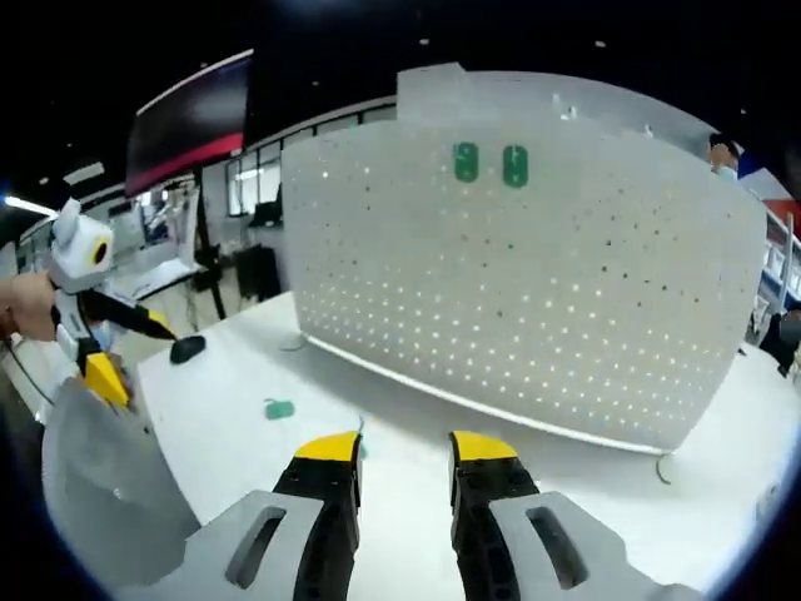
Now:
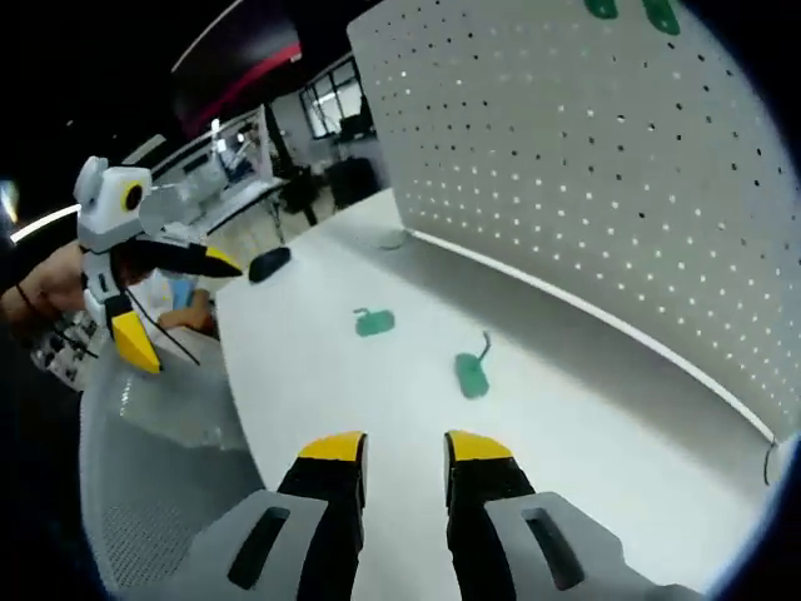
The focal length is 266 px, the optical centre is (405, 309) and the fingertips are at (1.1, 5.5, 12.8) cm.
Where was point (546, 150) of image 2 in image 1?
[418, 283]
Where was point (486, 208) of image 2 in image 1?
[365, 325]
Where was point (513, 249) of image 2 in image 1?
[386, 356]
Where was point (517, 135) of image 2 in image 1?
[393, 273]
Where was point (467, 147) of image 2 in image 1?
[355, 278]
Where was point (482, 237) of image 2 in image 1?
[361, 346]
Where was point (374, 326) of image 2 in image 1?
[279, 412]
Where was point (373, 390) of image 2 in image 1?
[282, 459]
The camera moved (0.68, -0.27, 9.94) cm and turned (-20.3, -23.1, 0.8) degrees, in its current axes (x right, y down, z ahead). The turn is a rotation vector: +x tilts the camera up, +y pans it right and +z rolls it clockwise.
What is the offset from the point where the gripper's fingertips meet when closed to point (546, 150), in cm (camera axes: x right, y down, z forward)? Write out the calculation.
In image 1: (418, 283)
Lens distortion: too large to triangulate
Depth: about 18.0 cm
Right of the camera: about 12.5 cm
Down from the camera: about -14.1 cm
From the fingertips = (right, down, depth) - fingertips = (12.5, -14.1, 18.0) - (1.1, 5.5, 12.8) = (11.4, -19.6, 5.2) cm
Between the fingers? no
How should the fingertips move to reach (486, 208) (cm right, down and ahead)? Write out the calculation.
In image 1: (365, 325)
Lens distortion: too large to triangulate
Depth: about 28.2 cm
Right of the camera: about 9.4 cm
Down from the camera: about -11.7 cm
From the fingertips = (right, down, depth) - fingertips = (9.4, -11.7, 28.2) - (1.1, 5.5, 12.8) = (8.3, -17.2, 15.4) cm
Between the fingers? no
